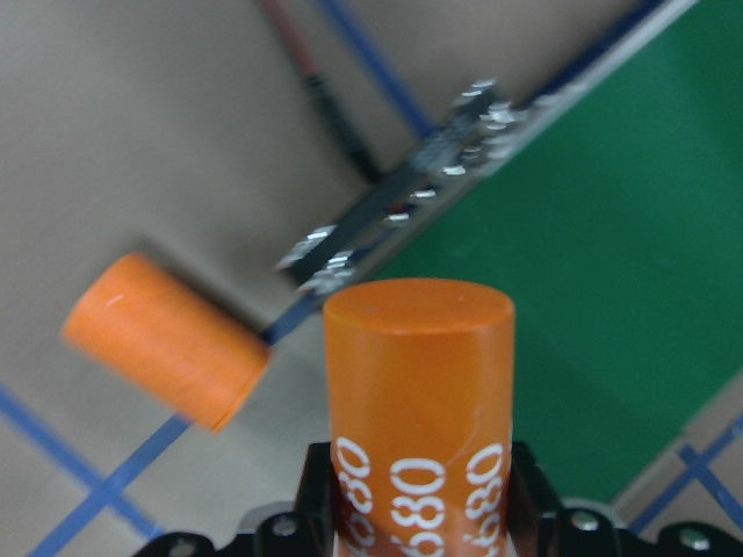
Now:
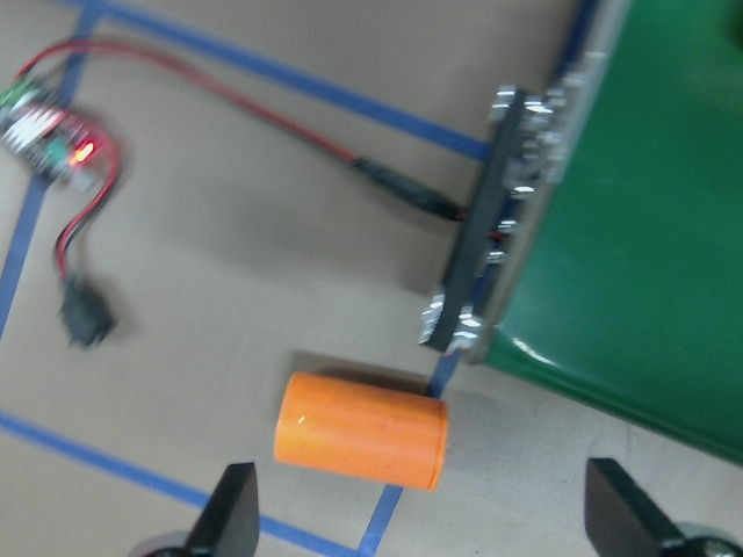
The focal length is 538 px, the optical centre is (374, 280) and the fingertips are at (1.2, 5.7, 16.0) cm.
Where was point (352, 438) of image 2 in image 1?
[158, 344]
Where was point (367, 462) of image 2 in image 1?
[162, 375]
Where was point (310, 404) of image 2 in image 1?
[130, 291]
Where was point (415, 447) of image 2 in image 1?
[218, 380]
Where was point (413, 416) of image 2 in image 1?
[234, 349]
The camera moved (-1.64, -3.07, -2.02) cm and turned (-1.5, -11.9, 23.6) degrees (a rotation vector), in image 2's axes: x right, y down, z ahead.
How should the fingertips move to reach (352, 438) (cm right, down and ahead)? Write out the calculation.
Same point in image 1: (158, 344)
Lens distortion: small
Corrected for the turn = (158, 344) rotated by (1.5, 11.9, -23.6) degrees = (315, 382)
Shift in y = 382 - 438 = -56 px
Pixels from centre = 382 - 280 = 102 px
Depth = (focal length · move down - pixels from centre · move ahead) / shift = (538 · (-3.07) - 102 · (-2.02)) / (-56) = (-1651.66 - (-206.04)) / (-56) = -1445.62 / (-56) = 25.8 cm
Right of the camera = (x - centre x) · depth / focal length = (352 - 374) · 25.8 / 538 = -1.1 cm
Down from the camera = (y - centre y) · depth / focal length = (438 - 280) · 25.8 / 538 = 7.6 cm
From the fingertips = (right, down, depth) - fingertips = (-1.1, 7.6, 25.8) - (1.2, 5.7, 16.0) = (-2.3, 1.9, 9.8) cm
Would closing now pinch that exact spot? no
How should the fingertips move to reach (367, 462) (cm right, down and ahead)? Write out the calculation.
Same point in image 1: (162, 375)
Lens distortion: small
Corrected for the turn = (162, 375) rotated by (1.5, 11.9, -23.6) degrees = (330, 407)
Shift in y = 407 - 462 = -55 px
Pixels from centre = 407 - 280 = 127 px
Depth = (focal length · move down - pixels from centre · move ahead) / shift = (538 · (-3.07) - 127 · (-2.02)) / (-55) = (-1651.66 - (-256.54)) / (-55) = -1395.12 / (-55) = 25.4 cm
Right of the camera = (x - centre x) · depth / focal length = (367 - 374) · 25.4 / 538 = -0.3 cm
Down from the camera = (y - centre y) · depth / focal length = (462 - 280) · 25.4 / 538 = 8.6 cm
From the fingertips = (right, down, depth) - fingertips = (-0.3, 8.6, 25.4) - (1.2, 5.7, 16.0) = (-1.5, 2.9, 9.4) cm
Would closing now pinch that exact spot? no
